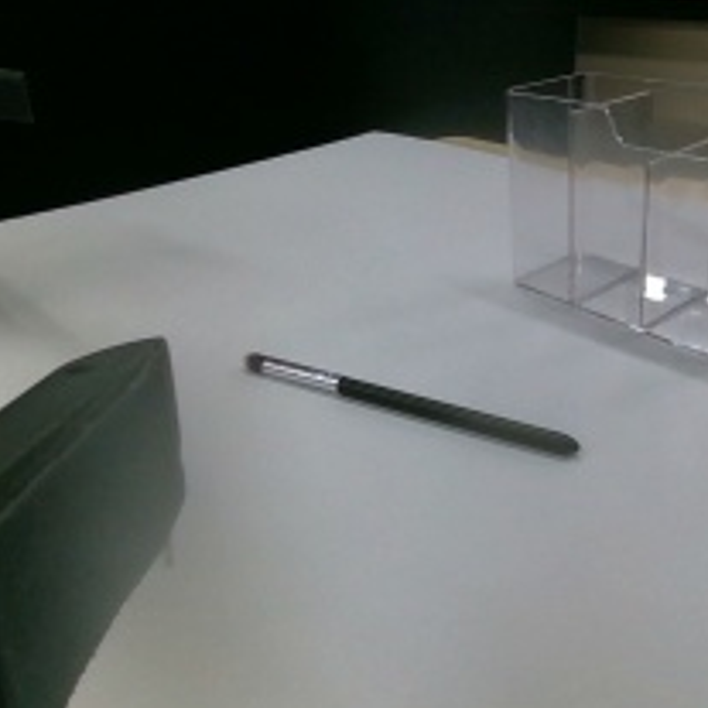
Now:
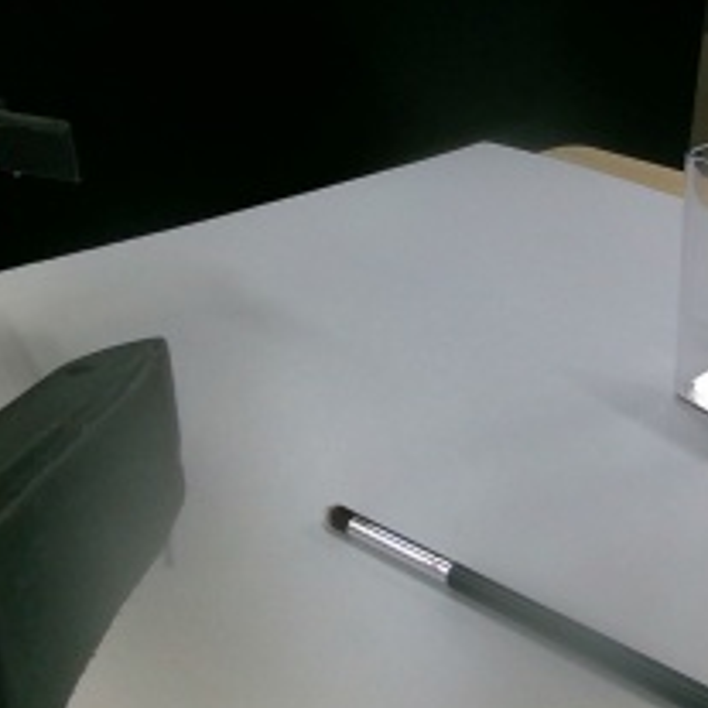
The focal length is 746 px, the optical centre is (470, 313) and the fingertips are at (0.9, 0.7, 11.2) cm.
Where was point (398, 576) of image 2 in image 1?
[301, 392]
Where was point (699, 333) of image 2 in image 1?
[527, 233]
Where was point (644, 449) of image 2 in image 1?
[489, 315]
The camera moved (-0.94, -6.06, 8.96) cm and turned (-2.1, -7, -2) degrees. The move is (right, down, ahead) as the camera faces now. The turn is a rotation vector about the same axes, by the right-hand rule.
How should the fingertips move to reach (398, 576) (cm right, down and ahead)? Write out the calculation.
Same point in image 1: (301, 392)
Lens distortion: small
Corrected for the turn = (301, 392) rotated by (2.1, 7, 2) degrees = (393, 359)
Shift in y = 359 - 576 = -217 px
Pixels from centre = 359 - 313 = 46 px
Depth = (focal length * move down - pixels from centre * move ahead) / shift = (746 * (-6.06) - 46 * 8.96) / (-217) = (-4520.76 - 412.16) / (-217) = -4932.92 / (-217) = 22.7 cm
Right of the camera = (x - centre x) * depth / focal length = (398 - 470) * 22.7 / 746 = -2.2 cm
Down from the camera = (y - centre y) * depth / focal length = (576 - 313) * 22.7 / 746 = 8.0 cm
From the fingertips = (right, down, depth) - fingertips = (-2.2, 8.0, 22.7) - (0.9, 0.7, 11.2) = (-3.1, 7.3, 11.5) cm
If I closed now, would that point be between the fingertips? no
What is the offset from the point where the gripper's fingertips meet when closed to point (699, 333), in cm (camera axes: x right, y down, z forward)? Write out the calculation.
Same point in image 1: (527, 233)
Lens distortion: small
Corrected for the turn = (527, 233) rotated by (2.1, 7, 2) degrees = (624, 207)
Shift in y = 207 - 333 = -126 px
Pixels from centre = 207 - 313 = -106 px
Depth = (focal length * move down - pixels from centre * move ahead) / shift = (746 * (-6.06) - (-106) * 8.96) / (-126) = (-4520.76 - (-949.76)) / (-126) = -3571 / (-126) = 28.3 cm
Right of the camera = (x - centre x) * depth / focal length = (699 - 470) * 28.3 / 746 = 8.7 cm
Down from the camera = (y - centre y) * depth / focal length = (333 - 313) * 28.3 / 746 = 0.8 cm
From the fingertips = (right, down, depth) - fingertips = (8.7, 0.8, 28.3) - (0.9, 0.7, 11.2) = (7.8, 0.1, 17.1) cm
If I closed now, would that point be between the fingertips? no
